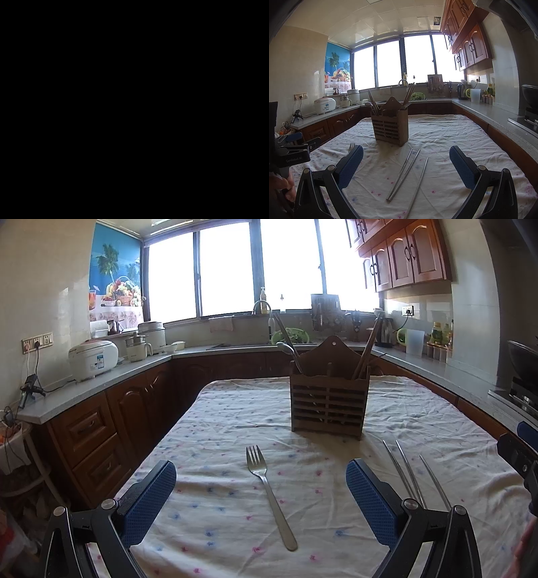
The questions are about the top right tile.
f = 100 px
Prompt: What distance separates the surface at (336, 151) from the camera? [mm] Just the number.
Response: 336

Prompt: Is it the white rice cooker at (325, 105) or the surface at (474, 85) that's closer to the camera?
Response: white rice cooker at (325, 105)

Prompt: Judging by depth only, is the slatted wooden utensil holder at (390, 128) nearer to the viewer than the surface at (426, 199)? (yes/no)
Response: No

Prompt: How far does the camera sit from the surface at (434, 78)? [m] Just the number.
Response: 1.618

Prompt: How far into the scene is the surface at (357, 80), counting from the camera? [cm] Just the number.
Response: 231.0

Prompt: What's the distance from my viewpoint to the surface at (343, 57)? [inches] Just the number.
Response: 72.2

